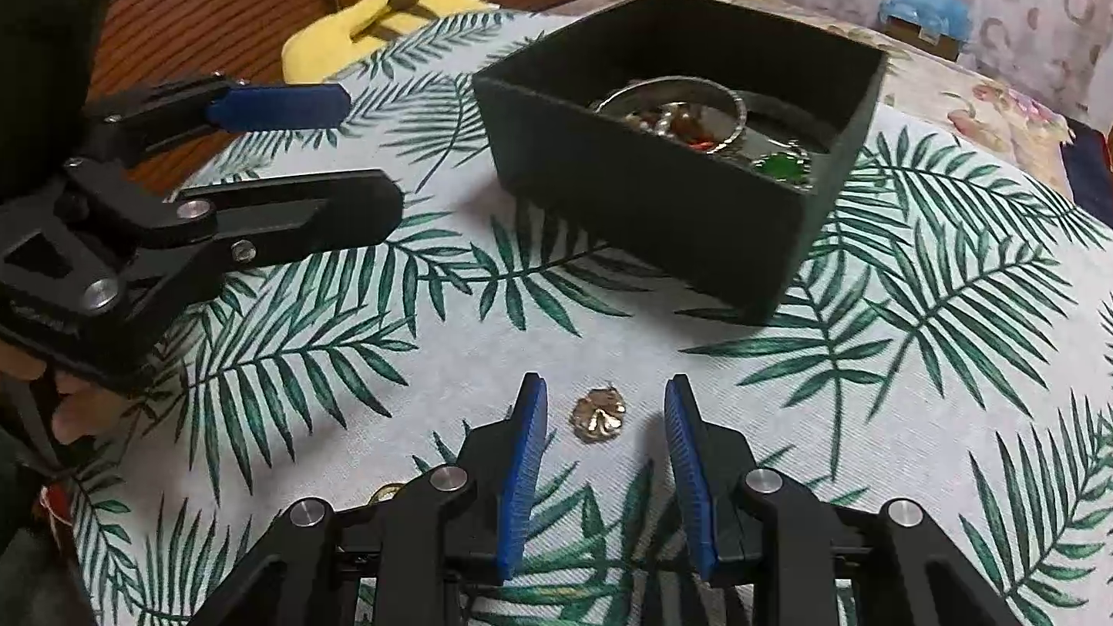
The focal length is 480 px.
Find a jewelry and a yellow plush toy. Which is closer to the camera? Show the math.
Jewelry: pixel (597, 415), depth ≈ 13.3 cm
Yellow plush toy: pixel (331, 42), depth ≈ 50.5 cm
Depths: 13.3 < 50.5
Closer to the camera: jewelry
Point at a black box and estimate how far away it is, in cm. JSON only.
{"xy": [734, 230], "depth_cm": 13.0}
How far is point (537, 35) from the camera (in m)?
0.323
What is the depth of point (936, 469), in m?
0.110
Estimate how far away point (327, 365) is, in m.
0.150
